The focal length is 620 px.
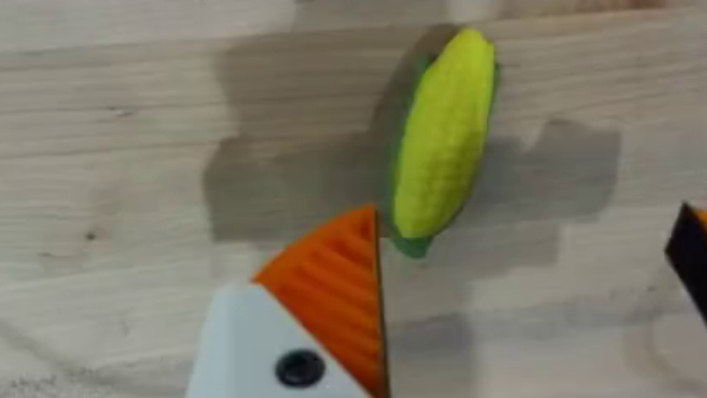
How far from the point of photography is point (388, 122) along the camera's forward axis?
7.56 inches

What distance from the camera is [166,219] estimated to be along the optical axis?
0.190 meters

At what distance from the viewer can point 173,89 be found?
0.178 m

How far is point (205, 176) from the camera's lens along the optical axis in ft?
0.616

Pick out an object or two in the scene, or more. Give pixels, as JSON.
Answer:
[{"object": "vegetable", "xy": [446, 139]}]

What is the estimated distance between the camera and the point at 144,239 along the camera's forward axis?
0.628ft
